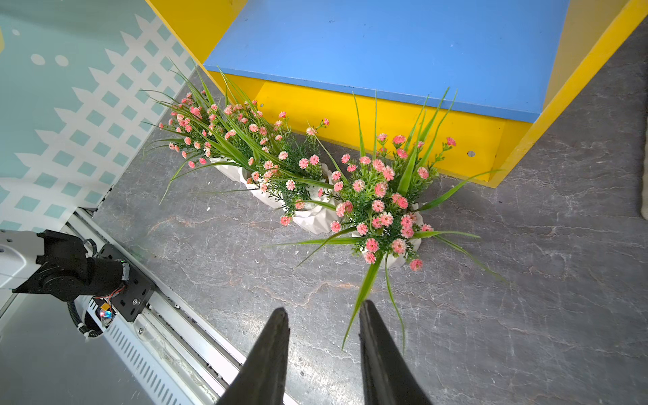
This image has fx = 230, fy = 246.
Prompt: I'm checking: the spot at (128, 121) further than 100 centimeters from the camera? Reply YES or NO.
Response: NO.

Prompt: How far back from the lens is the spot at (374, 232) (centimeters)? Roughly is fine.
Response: Looks like 20 centimeters.

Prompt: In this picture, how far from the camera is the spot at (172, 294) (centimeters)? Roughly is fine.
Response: About 42 centimeters.

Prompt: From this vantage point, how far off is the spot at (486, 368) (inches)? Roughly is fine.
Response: I'd estimate 10 inches.

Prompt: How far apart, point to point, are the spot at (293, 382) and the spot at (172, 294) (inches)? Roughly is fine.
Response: approx 11 inches

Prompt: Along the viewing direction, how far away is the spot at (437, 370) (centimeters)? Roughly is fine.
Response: 27 centimeters from the camera.

